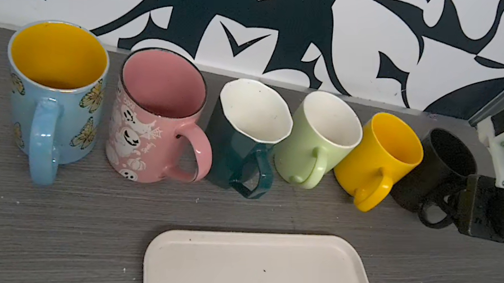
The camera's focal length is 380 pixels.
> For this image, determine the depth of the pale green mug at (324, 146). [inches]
17.2 in
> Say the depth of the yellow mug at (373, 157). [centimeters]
48.5 cm
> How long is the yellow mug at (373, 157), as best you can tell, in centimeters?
12.0 cm
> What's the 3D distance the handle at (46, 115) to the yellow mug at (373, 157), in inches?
15.0 in
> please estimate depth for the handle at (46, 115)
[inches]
12.4 in
